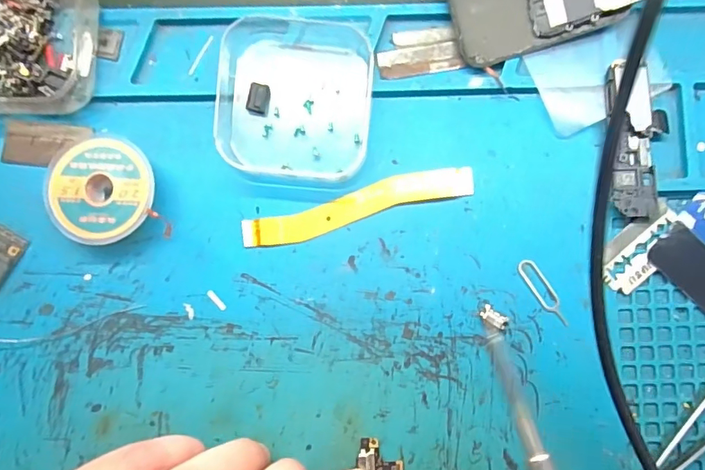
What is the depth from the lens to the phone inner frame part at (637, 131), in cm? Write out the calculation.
Opposite edges: (624, 59), (632, 222)
Actual span across the line of sight ≈ 7.0 cm
Apparent span = √((632 - 624)² + (222 - 59)²) = 163 px
Focal length ≈ 460 px
Depth = focal length · actual span / apparent span = 460 · 7.0 / 163 = 19.8 cm
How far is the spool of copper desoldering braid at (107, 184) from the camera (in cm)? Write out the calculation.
Opposite edges: (45, 193), (155, 192)
Actual span across the line of sight ≈ 4.7 cm
Apparent span = √((155 - 45)² + (193 - 192)²) = 110 px
Depth = focal length · actual span / apparent span = 460 · 4.7 / 110 = 19.7 cm
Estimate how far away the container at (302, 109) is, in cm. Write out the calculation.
Opposite edges: (293, 17), (293, 180)
Actual span across the line of sight ≈ 7.1 cm
Apparent span = 180 - 17 = 163 px
Depth = focal length · actual span / apparent span = 460 · 7.1 / 163 = 20.0 cm
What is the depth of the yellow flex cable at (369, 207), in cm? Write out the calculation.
Opposite edges: (242, 238), (472, 174)
Actual span across the line of sight ≈ 10.4 cm
Apparent span = √((472 - 242)² + (238 - 174)²) = 239 px
Depth = focal length · actual span / apparent span = 460 · 10.4 / 239 = 20.0 cm
